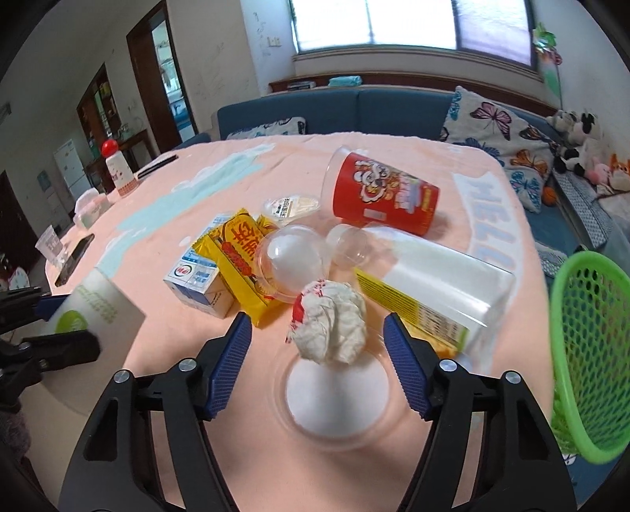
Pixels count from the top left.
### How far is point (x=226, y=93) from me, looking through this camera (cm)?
144.4

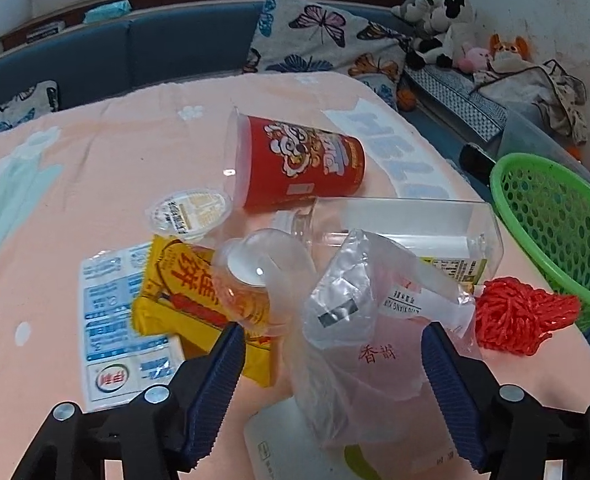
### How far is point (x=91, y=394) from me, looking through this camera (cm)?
14.0

